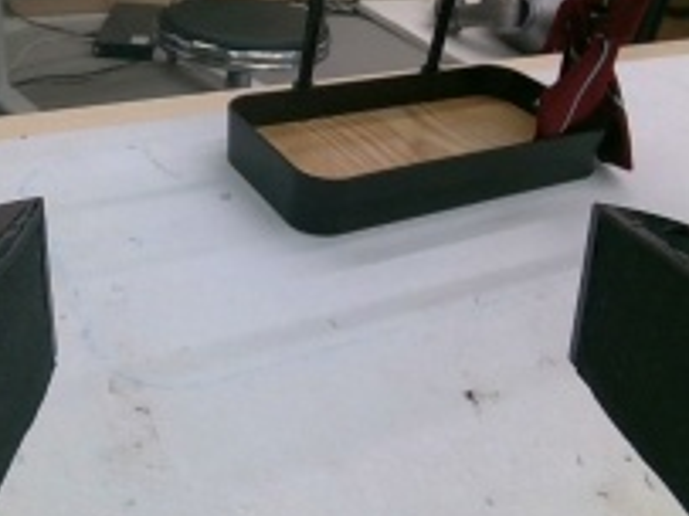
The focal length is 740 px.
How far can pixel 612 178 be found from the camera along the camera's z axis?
0.437m

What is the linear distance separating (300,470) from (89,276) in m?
0.124

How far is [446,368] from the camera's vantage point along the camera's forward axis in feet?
0.934

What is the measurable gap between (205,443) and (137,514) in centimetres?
3.3

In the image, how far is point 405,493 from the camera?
236 millimetres

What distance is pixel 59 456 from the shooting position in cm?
22.3

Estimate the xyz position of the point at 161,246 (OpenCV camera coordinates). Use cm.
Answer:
(-8.2, -0.5, 32.2)

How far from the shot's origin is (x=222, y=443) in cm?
23.9

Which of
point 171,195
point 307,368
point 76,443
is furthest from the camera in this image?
point 171,195

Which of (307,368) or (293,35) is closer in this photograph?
(307,368)

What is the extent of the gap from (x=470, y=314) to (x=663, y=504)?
0.097 m

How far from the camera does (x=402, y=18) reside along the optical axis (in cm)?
276.0

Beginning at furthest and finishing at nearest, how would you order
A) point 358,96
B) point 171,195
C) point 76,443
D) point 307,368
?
point 358,96, point 171,195, point 307,368, point 76,443

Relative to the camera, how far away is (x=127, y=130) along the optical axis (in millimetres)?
408

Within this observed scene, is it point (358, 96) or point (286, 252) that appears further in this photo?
point (358, 96)

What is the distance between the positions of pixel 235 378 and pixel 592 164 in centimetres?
26.0

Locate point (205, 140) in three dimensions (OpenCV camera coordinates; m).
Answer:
(-0.080, -0.067, 0.410)

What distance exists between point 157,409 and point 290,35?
1078mm

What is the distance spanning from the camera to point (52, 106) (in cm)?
186.3

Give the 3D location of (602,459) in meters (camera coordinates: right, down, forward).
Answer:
(0.083, 0.066, 0.260)

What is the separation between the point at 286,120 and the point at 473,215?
116 mm

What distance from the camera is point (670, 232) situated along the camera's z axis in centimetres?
9.5
